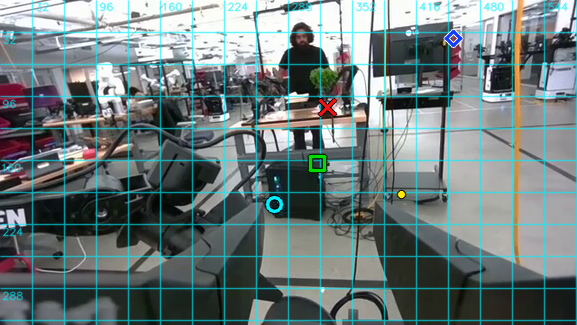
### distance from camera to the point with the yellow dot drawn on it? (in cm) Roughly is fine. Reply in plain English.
The point with the yellow dot drawn on it sits 275 cm from the camera.

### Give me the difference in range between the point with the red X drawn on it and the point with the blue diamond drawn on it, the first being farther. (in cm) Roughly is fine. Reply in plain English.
With the point with the blue diamond drawn on it set to zero depth, the point with the red X drawn on it sits at 48 cm.

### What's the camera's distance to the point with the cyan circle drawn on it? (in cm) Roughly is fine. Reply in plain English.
The range from the camera to the point with the cyan circle drawn on it is 268 cm.

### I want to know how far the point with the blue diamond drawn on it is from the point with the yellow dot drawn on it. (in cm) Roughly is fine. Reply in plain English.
Straight-line distance, the point with the blue diamond drawn on it to the point with the yellow dot drawn on it: 137 cm.

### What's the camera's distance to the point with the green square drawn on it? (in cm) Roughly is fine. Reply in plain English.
The distance between the lens and the point with the green square drawn on it is 252 cm.

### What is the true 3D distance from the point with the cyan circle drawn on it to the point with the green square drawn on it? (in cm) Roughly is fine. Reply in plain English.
The 3D distance between the point with the cyan circle drawn on it and the point with the green square drawn on it comes to 56 cm.

